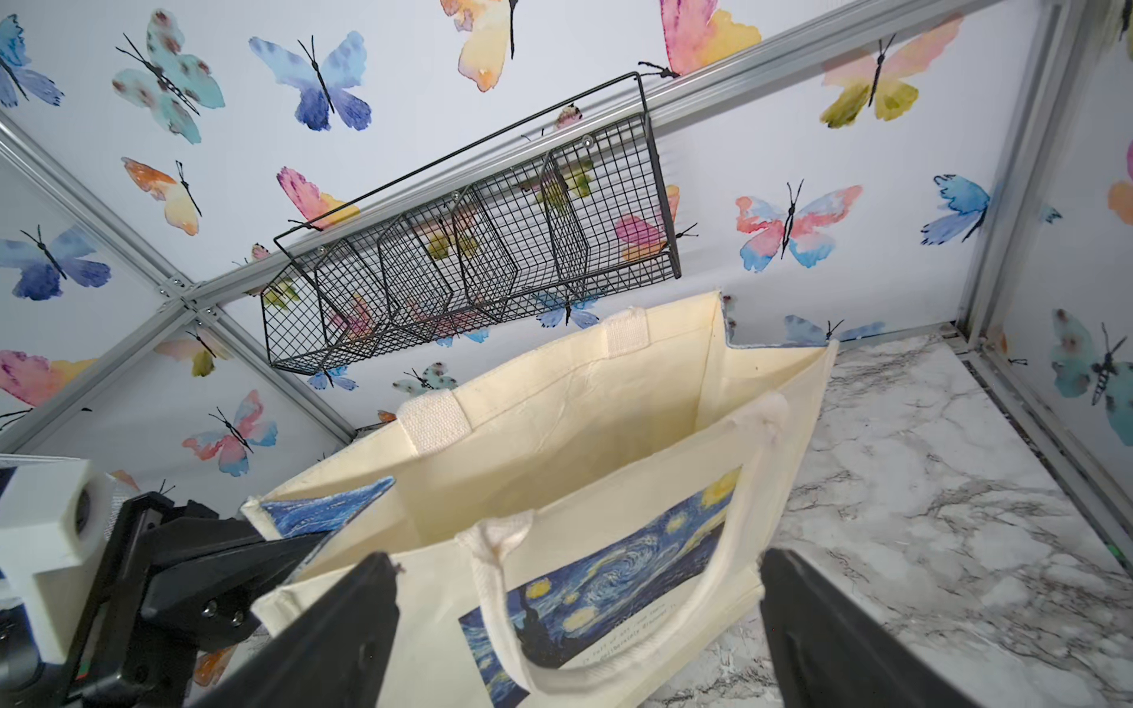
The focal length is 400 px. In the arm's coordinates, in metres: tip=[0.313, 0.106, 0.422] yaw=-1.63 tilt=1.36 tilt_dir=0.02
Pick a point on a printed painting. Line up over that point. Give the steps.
Printed painting: at (564, 608)
Going straight down, the gripper lands: below the picture
Offset right in the picture ≈ -0.053 m
Offset up in the picture ≈ 0.042 m
Picture right, in the arm's axes = (cos(yaw), sin(yaw)) = (cos(-1.63), sin(-1.63)) = (-0.059, -0.998)
Picture up, in the arm's axes = (-sin(yaw), cos(yaw)) = (0.998, -0.059)
Move = offset right × picture right + offset up × picture up = -0.053 × (-0.059, -0.998) + 0.042 × (0.998, -0.059) = (0.045, 0.050) m
Target = tip + move = (0.313, 0.106) + (0.045, 0.050) = (0.358, 0.156) m
Distance to move = √(0.045² + 0.050²) = 0.067 m
Lined up before moving (within 0.02 m)? 0.067 ≥ 0.02, so no
